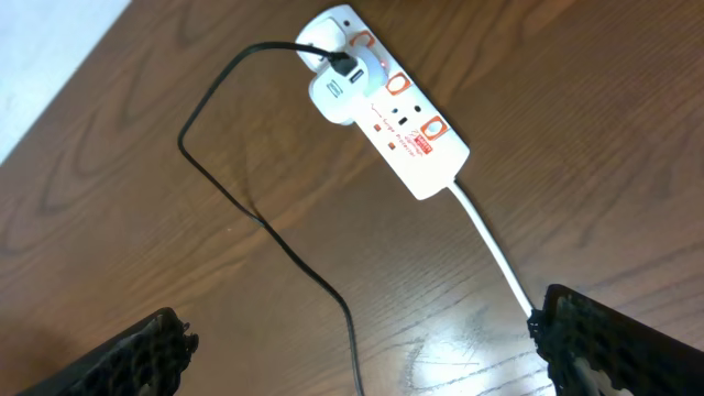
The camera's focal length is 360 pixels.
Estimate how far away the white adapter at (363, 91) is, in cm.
34.6
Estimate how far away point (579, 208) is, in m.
0.313
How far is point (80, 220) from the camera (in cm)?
48.8
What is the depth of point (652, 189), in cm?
29.5
